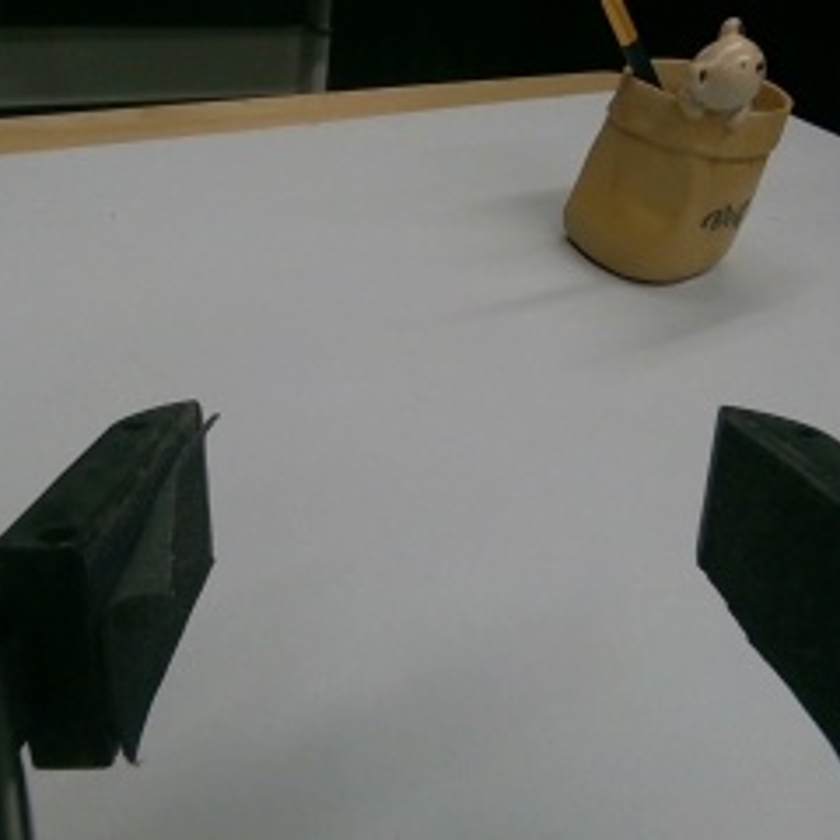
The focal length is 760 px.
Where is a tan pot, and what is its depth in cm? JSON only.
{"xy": [673, 169], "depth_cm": 31.3}
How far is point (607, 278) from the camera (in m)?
0.346
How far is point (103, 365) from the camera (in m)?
0.251
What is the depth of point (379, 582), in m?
0.201
